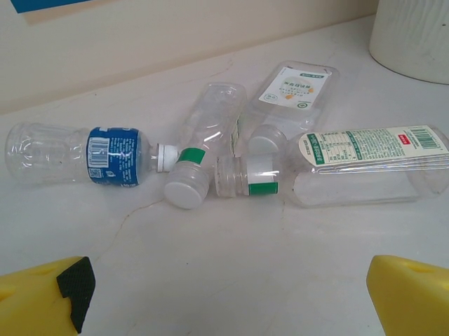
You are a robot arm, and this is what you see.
In order to be centred horizontally, the blue label at pixel x=111, y=150 would have to be shifted to the right.
Horizontal move in the image needed to bring the white label at pixel x=330, y=148 to the blue label at pixel x=111, y=150: left.
